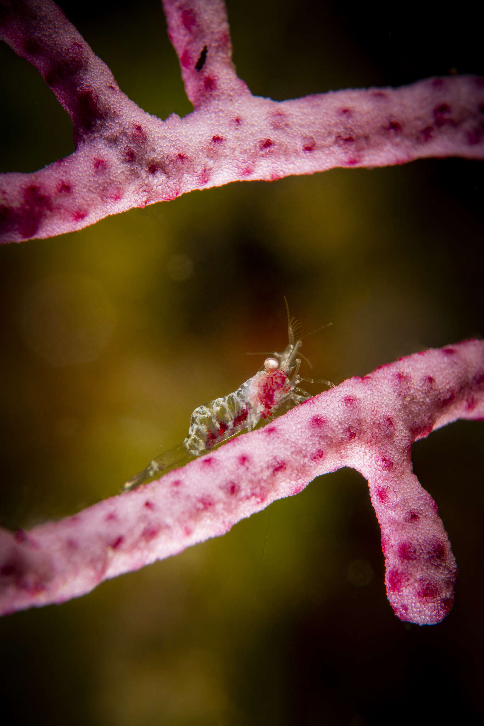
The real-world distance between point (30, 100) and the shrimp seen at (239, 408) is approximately 2.7 cm.
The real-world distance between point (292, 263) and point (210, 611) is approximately 2.6 cm.
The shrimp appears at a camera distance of 3.3 cm.
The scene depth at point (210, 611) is 3.0 cm.
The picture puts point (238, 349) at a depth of 3.2 cm.
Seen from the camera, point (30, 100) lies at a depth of 3.0 cm.
